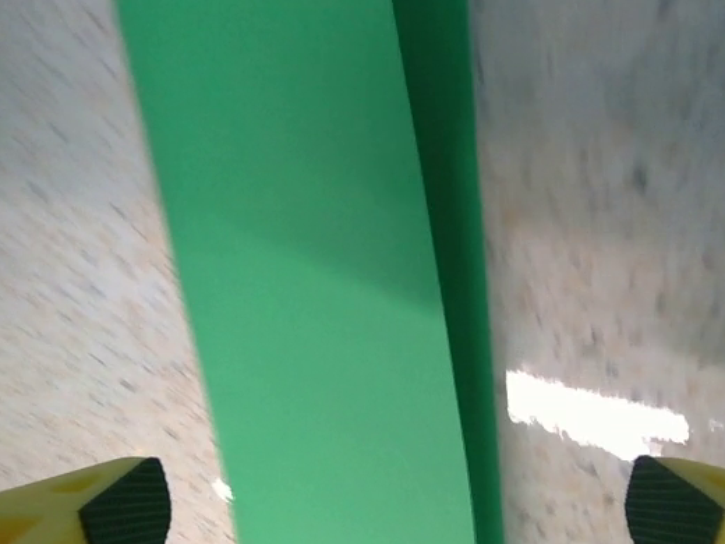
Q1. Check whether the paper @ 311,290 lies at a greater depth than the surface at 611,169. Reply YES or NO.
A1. YES

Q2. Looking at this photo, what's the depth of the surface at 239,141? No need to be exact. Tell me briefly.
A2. The surface at 239,141 appears at a camera distance of 15 cm.

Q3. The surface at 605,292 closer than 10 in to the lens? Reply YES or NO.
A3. YES

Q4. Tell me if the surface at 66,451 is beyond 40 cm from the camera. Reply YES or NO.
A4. NO

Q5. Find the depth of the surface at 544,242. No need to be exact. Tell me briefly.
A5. The distance between the lens and the surface at 544,242 is 12 cm.

